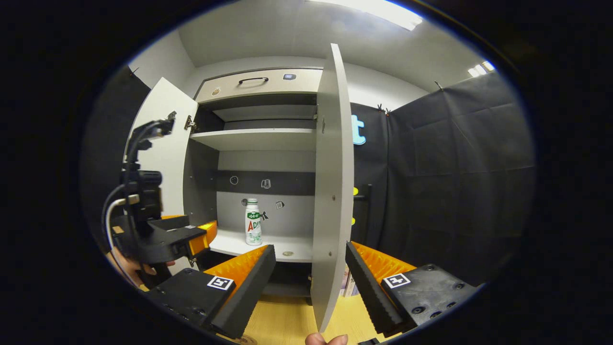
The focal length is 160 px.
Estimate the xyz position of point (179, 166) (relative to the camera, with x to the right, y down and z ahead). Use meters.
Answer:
(-0.432, -0.039, 0.386)

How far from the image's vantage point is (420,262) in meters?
0.614

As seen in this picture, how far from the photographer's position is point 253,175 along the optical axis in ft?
2.393

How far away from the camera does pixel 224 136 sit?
478mm

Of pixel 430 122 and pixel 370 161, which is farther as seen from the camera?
pixel 370 161

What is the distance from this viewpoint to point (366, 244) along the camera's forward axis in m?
1.047

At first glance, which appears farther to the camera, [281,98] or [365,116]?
[365,116]

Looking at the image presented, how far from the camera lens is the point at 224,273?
0.258 feet

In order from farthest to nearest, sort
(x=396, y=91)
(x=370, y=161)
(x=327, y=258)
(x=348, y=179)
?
(x=396, y=91)
(x=370, y=161)
(x=327, y=258)
(x=348, y=179)

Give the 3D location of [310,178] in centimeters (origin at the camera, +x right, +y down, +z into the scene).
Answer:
(1.5, 1.3, 75.5)

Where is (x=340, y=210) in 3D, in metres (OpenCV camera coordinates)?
(0.040, 0.048, 0.181)

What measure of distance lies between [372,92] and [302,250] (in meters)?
2.906

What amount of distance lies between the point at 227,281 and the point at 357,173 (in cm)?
110.6

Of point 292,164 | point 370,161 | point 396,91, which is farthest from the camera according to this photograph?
point 396,91

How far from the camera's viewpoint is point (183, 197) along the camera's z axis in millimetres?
410

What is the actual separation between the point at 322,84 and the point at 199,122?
49.3 centimetres

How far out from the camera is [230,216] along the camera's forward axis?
27.41 inches

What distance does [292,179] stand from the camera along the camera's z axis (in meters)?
0.749

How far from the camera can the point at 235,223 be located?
696 millimetres

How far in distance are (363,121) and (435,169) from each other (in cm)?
71.6

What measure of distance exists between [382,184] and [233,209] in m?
1.037

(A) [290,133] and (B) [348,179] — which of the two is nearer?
(B) [348,179]

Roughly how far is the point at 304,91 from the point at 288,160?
1.288ft
